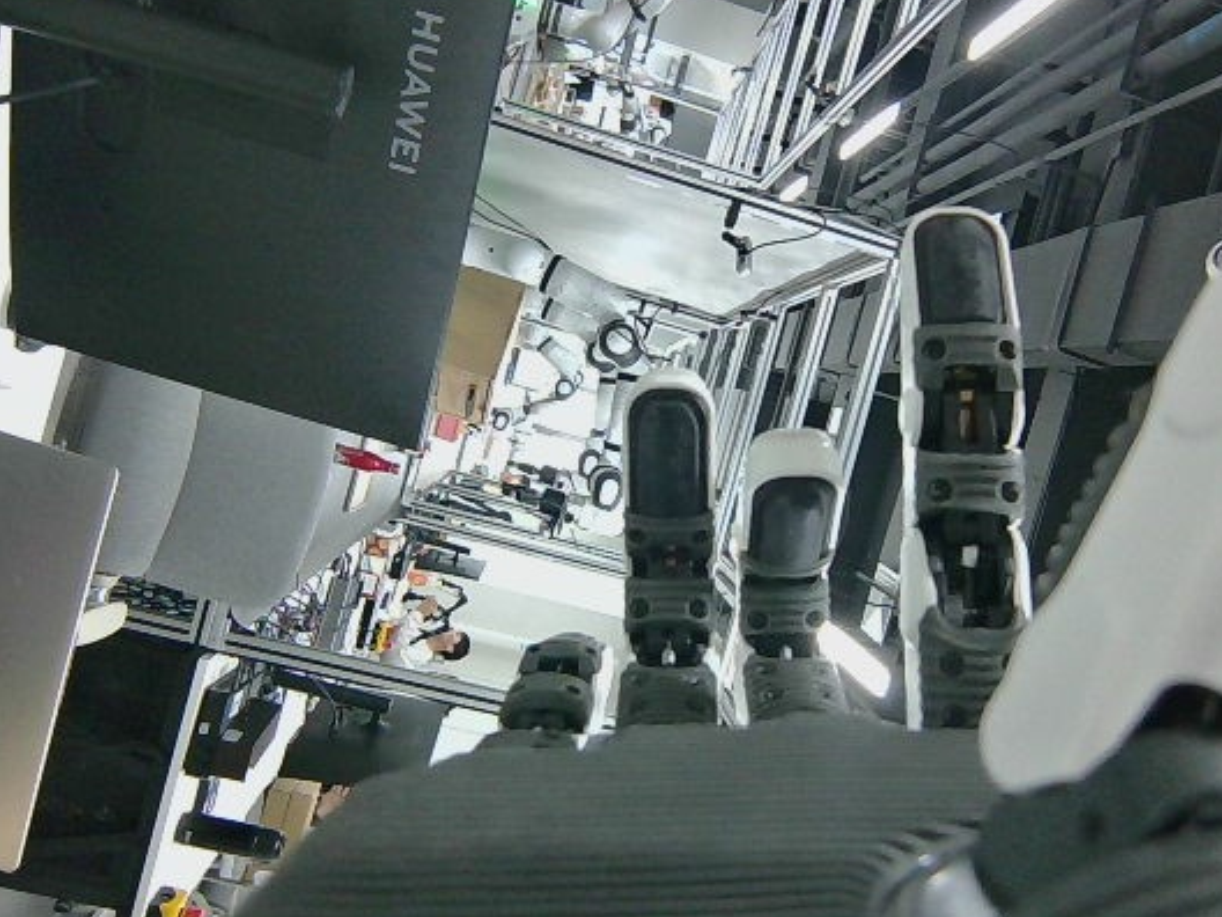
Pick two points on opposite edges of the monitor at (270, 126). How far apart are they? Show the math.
Real size ≈ 33.8 cm
Endpoints: (14, 73), (478, 170)
Size in pixels = sqrt((478 - 14)^2 + (170 - 73)^2) = 474 px
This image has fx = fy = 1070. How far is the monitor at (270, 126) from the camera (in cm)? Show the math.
Depth = focal length * real size / size in pixels = 1070 * 33.8 / 474 = 76.3 cm
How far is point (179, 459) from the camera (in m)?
1.97
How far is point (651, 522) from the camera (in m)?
0.21
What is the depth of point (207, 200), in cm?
76.9
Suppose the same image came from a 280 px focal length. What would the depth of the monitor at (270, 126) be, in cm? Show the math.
Depth = focal length * real size / size in pixels = 280 * 33.8 / 474 = 20.0 cm
